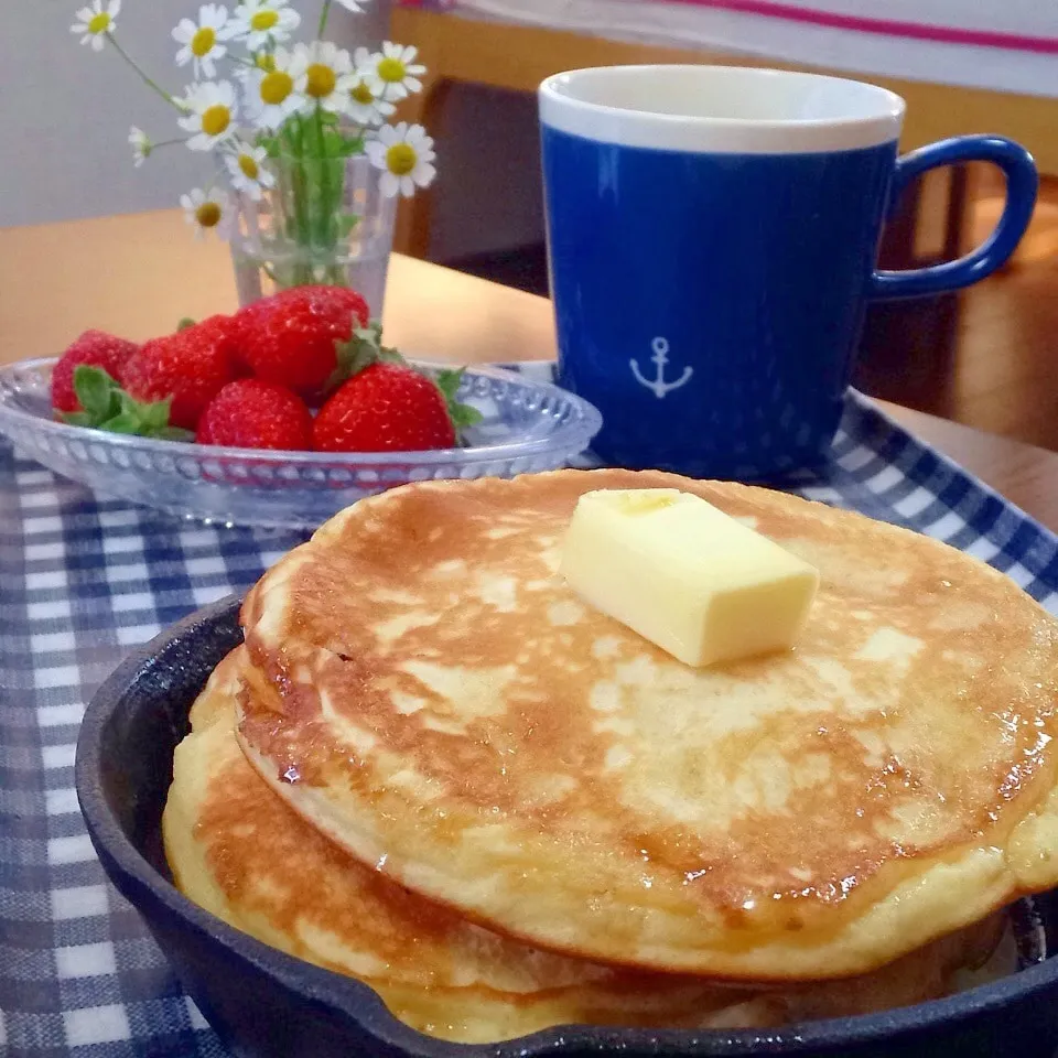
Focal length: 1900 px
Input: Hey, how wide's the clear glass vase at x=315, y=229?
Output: 50 mm
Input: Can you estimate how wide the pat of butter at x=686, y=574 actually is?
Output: 25 mm
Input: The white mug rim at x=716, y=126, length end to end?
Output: 86 mm
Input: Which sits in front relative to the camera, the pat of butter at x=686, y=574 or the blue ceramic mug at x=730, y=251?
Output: The pat of butter
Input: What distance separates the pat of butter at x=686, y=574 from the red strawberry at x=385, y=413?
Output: 163 mm
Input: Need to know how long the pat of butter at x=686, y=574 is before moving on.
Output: 43 mm
